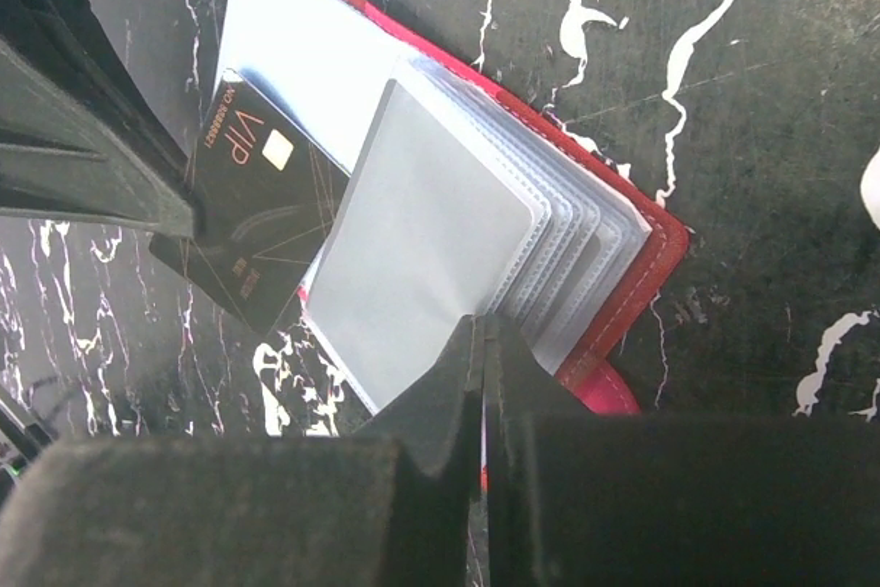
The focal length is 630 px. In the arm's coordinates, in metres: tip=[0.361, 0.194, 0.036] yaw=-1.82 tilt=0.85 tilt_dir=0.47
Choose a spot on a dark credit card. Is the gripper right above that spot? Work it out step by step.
Dark credit card: pixel (266, 184)
Where the gripper would land: (518, 292)
Gap right in the image ≈ -0.086 m
Gap up in the image ≈ 0.022 m
Image right, in the arm's axes = (cos(yaw), sin(yaw)) = (cos(-1.82), sin(-1.82)) = (-0.247, -0.969)
Image up, in the arm's axes = (-sin(yaw), cos(yaw)) = (0.969, -0.247)
Move = gap right · image right + gap up · image up = -0.086 · (-0.247, -0.969) + 0.022 · (0.969, -0.247) = (0.043, 0.078) m
Goal = tip + move = (0.361, 0.194) + (0.043, 0.078) = (0.404, 0.272) m
Length of the move = √(0.043² + 0.078²) = 0.089 m
Lined up (within 0.02 m)? 0.089 ≥ 0.02, so no
